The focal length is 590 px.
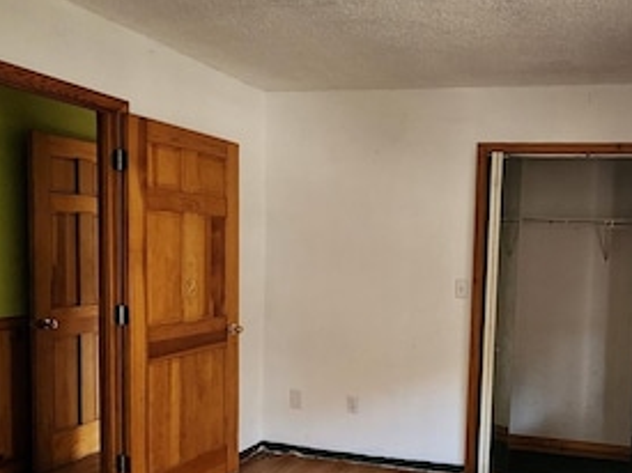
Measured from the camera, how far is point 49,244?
13.0 ft

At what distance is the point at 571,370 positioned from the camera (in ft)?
12.4

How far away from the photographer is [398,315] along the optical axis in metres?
3.65

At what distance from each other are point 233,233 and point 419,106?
1330mm

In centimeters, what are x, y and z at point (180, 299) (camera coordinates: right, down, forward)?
(-66, 35, 338)

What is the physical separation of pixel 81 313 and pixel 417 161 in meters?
2.25

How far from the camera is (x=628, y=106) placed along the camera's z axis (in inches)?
119

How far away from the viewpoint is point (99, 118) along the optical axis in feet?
10.3

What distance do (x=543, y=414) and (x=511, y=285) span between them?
1.12 metres

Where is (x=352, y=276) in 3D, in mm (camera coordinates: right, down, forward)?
(265, 260, 3804)

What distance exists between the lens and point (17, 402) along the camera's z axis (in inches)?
154

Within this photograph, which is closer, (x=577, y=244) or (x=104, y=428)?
(x=104, y=428)

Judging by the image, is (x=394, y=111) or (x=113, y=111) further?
(x=394, y=111)

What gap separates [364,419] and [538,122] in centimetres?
214

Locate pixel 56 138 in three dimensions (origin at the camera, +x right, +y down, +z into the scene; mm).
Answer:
(-1382, -532, 3926)

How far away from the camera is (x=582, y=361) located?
3739 mm

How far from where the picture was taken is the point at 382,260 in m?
3.71

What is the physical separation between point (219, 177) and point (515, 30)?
6.04 feet

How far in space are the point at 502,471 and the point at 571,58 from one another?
8.04ft

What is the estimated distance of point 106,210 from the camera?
3.10 m
